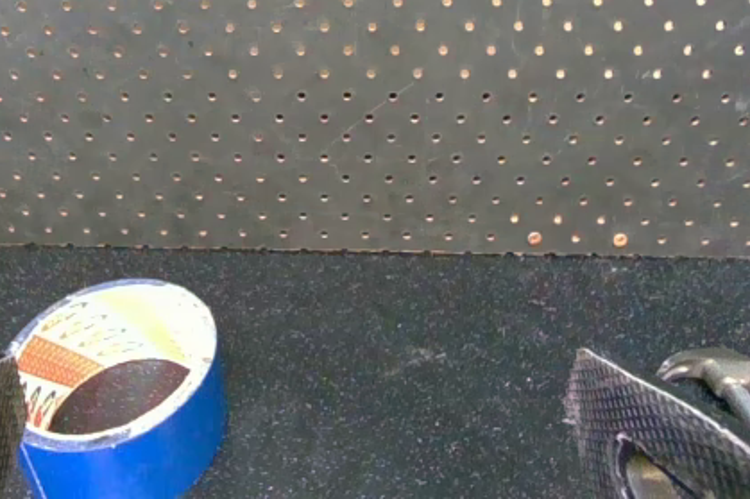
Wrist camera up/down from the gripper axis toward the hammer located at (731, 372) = down
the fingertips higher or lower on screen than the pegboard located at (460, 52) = lower
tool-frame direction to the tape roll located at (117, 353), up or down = down
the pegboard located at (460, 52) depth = 31.0 centimetres
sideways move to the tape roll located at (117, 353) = 9.3 centimetres left
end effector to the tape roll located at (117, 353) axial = 14.5 centimetres
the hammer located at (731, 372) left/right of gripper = right
